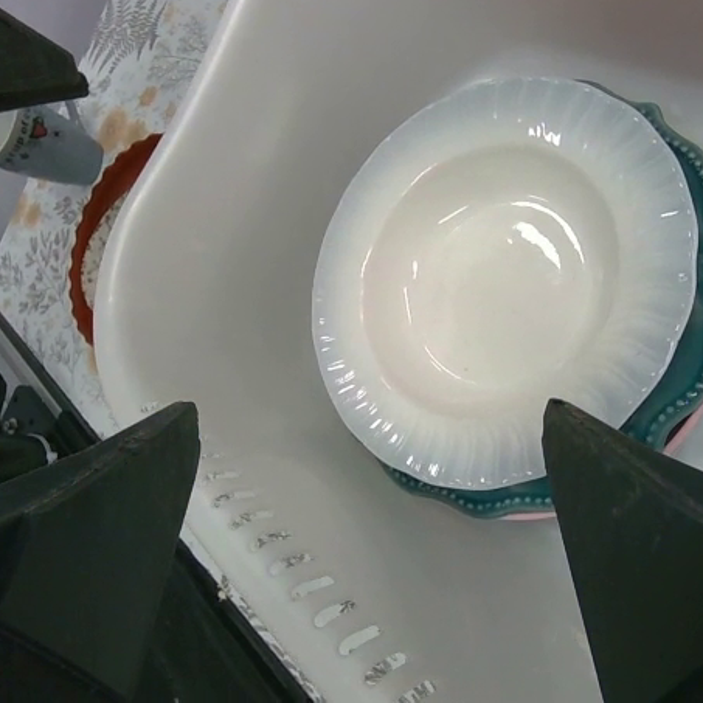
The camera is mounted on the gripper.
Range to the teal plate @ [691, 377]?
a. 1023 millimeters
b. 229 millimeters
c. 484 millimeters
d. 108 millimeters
b. 229 millimeters
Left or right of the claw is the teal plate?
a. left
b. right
b. right
